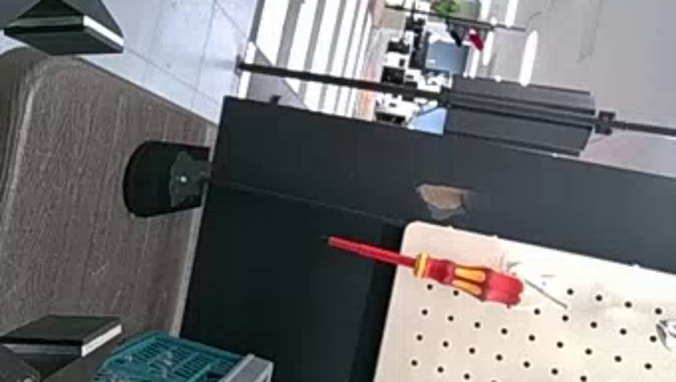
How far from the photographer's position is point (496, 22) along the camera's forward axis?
4941 mm

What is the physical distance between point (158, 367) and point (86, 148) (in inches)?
9.38

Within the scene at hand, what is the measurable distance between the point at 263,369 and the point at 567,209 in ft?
1.293

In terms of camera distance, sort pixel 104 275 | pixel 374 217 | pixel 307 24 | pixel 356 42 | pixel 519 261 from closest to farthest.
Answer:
pixel 104 275 → pixel 519 261 → pixel 374 217 → pixel 307 24 → pixel 356 42

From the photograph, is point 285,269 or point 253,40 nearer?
point 285,269

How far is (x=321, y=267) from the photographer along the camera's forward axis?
548 millimetres

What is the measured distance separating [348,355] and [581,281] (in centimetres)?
27.9

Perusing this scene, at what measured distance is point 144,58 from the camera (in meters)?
1.650

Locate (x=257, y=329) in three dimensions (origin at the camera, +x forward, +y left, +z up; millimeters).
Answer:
(556, 105, -180)

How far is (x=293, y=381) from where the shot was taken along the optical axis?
54.6 cm

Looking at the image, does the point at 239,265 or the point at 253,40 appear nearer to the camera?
the point at 239,265

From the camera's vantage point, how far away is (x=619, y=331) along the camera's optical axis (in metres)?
0.473

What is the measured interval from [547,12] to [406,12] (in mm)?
1492

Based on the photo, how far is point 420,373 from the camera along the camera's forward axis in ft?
1.626

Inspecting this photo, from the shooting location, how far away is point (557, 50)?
413.5 centimetres

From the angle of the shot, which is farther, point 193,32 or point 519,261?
point 193,32

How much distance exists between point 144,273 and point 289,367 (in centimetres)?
21.9

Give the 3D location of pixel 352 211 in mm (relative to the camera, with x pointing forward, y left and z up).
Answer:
(542, -18, -26)

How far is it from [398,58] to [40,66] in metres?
5.078

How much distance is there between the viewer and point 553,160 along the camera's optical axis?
1.732ft

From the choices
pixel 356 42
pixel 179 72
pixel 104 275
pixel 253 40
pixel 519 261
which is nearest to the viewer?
pixel 104 275

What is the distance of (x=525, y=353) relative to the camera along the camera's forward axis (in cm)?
48.2

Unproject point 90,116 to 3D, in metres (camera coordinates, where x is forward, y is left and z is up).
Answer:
(0.339, 0.202, 0.061)
